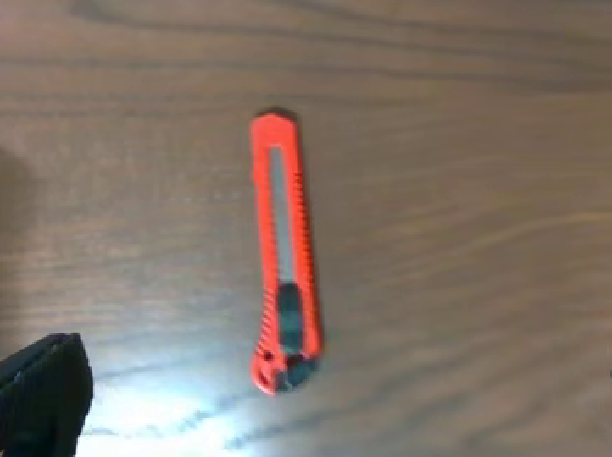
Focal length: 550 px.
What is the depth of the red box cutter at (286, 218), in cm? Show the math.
True span ~ 14.8 cm
Edges: (286, 115), (286, 390)
Span in pixels = 390 - 115 = 275 px
Distance from the camera = focal length * true span / span in pixels = 550 * 14.8 / 275 = 29.6 cm
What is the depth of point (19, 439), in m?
0.079
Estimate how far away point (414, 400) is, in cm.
30.1
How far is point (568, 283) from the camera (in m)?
0.304
